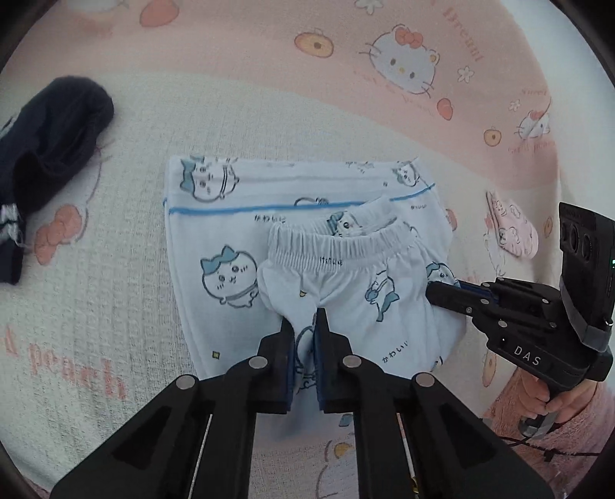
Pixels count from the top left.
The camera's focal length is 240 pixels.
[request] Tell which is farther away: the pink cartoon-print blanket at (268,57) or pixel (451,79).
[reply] pixel (451,79)
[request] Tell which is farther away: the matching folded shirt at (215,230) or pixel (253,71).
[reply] pixel (253,71)
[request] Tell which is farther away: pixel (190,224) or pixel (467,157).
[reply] pixel (467,157)
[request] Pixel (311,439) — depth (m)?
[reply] approximately 0.119 m
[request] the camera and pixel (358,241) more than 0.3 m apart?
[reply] nope
